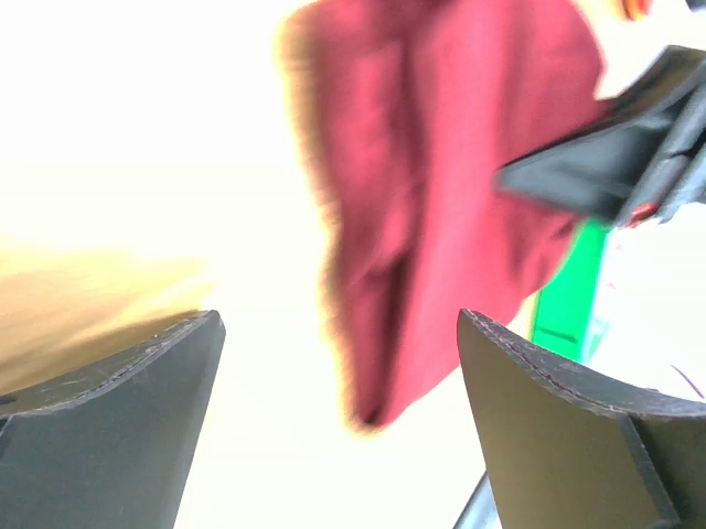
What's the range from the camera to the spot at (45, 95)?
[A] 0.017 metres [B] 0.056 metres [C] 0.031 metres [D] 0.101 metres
[D]
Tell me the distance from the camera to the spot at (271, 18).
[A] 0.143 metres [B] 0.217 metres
[A]
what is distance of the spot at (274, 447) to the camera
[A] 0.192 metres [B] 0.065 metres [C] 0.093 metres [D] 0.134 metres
[A]
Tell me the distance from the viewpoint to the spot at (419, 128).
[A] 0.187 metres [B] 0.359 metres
[A]
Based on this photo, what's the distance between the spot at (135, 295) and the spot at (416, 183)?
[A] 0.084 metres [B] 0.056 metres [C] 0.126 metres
[C]
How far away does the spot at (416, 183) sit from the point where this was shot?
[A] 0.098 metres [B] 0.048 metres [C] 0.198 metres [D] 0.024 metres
[C]
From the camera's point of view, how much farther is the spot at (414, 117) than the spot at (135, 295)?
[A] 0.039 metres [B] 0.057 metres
[B]
